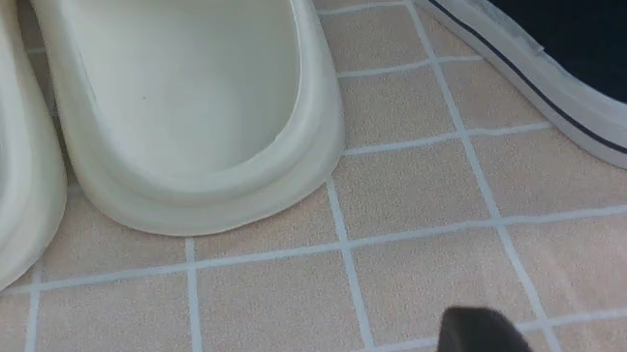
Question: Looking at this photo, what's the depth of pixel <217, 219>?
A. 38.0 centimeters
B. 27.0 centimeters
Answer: B. 27.0 centimeters

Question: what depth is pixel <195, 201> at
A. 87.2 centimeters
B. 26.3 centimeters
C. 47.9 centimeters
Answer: B. 26.3 centimeters

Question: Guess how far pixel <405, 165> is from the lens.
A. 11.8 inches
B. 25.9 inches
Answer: A. 11.8 inches

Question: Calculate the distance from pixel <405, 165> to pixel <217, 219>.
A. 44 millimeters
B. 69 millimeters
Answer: B. 69 millimeters

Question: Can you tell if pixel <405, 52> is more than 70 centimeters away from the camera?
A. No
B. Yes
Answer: A. No

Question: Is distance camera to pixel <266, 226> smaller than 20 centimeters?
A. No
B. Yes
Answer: A. No

